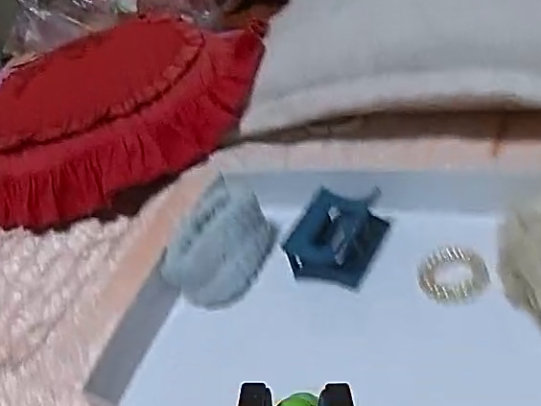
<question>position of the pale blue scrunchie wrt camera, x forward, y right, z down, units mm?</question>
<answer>(381, -36, -3)</answer>
